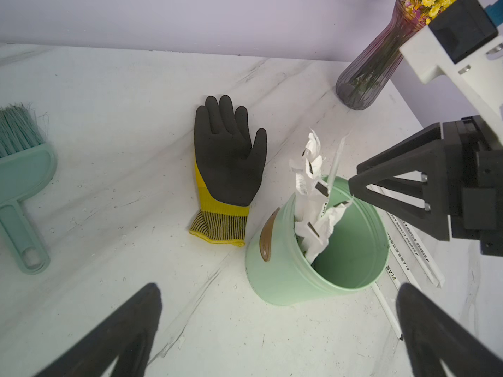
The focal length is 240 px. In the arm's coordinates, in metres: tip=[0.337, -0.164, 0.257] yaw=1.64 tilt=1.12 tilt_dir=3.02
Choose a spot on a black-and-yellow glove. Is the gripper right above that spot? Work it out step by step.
Black-and-yellow glove: at (229, 161)
Spot straight below the gripper: (206, 326)
Gap right in the picture ≈ -0.004 m
Gap up in the picture ≈ 0.202 m
Picture right, in the arm's axes = (cos(yaw), sin(yaw)) = (cos(1.64), sin(1.64)) = (-0.069, 0.998)
Picture up, in the arm's axes = (-sin(yaw), cos(yaw)) = (-0.998, -0.069)
Move = gap right × picture right + gap up × picture up = -0.004 × (-0.069, 0.998) + 0.202 × (-0.998, -0.069) = (-0.201, -0.018) m
Goal = tip + move = (0.337, -0.164) + (-0.201, -0.018) = (0.136, -0.182) m
Distance to move = √((-0.201)² + (-0.018)²) = 0.202 m
Lined up (within 0.02 m)? 0.202 ≥ 0.02, so no
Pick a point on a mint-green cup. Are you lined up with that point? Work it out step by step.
Mint-green cup: at (286, 282)
Spot straight below the gripper: (206, 326)
Gap right in the picture ≈ 0.057 m
Gap up in the picture ≈ 0.031 m
Picture right, in the arm's axes = (cos(yaw), sin(yaw)) = (cos(1.64), sin(1.64)) = (-0.069, 0.998)
Picture up, in the arm's axes = (-sin(yaw), cos(yaw)) = (-0.998, -0.069)
Move = gap right × picture right + gap up × picture up = 0.057 × (-0.069, 0.998) + 0.031 × (-0.998, -0.069) = (-0.035, 0.055) m
Goal = tip + move = (0.337, -0.164) + (-0.035, 0.055) = (0.302, -0.109) m
Distance to move = √((-0.035)² + 0.055²) = 0.065 m
Lined up (within 0.02 m)? 0.065 ≥ 0.02, so no
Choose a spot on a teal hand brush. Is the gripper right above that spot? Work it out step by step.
Teal hand brush: at (1, 157)
Spot straight below the gripper: (206, 326)
Gap right in the picture ≈ -0.257 m
Gap up in the picture ≈ 0.147 m
Picture right, in the arm's axes = (cos(yaw), sin(yaw)) = (cos(1.64), sin(1.64)) = (-0.069, 0.998)
Picture up, in the arm's axes = (-sin(yaw), cos(yaw)) = (-0.998, -0.069)
Move = gap right × picture right + gap up × picture up = -0.257 × (-0.069, 0.998) + 0.147 × (-0.998, -0.069) = (-0.129, -0.267) m
Goal = tip + move = (0.337, -0.164) + (-0.129, -0.267) = (0.208, -0.431) m
Distance to move = √((-0.129)² + (-0.267)²) = 0.297 m
Lined up (within 0.02 m)? 0.297 ≥ 0.02, so no
